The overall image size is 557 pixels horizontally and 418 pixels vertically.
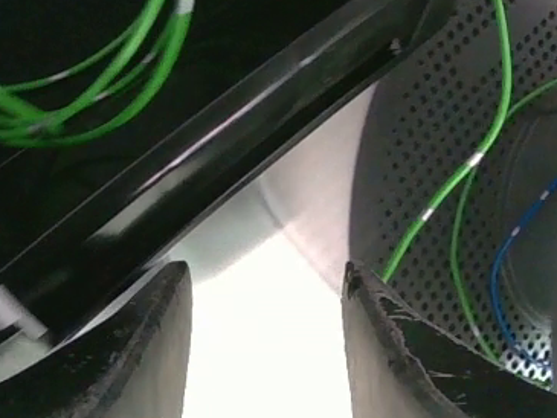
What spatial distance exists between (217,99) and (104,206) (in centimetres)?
2.5

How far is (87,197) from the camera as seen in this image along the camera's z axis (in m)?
0.098

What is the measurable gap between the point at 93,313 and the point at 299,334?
7.3 cm

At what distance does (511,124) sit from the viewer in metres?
0.205

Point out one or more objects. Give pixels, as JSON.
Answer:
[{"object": "green cable", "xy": [505, 45]}]

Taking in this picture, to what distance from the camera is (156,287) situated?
124 millimetres

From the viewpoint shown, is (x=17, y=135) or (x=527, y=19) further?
(x=527, y=19)

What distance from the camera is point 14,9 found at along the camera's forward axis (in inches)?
4.94

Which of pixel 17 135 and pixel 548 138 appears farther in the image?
pixel 548 138

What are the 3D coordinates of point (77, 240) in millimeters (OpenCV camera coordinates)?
(-29, 4, 95)

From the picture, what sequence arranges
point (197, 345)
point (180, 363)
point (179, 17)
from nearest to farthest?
1. point (179, 17)
2. point (180, 363)
3. point (197, 345)

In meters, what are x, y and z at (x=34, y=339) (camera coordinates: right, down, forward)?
(-0.037, 0.020, 0.098)

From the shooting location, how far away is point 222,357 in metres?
0.162

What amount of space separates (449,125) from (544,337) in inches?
3.36

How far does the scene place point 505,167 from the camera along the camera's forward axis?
0.673 feet

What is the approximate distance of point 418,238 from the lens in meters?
0.189

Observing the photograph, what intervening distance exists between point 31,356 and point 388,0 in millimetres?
85

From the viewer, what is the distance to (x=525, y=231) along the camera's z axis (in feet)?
0.695
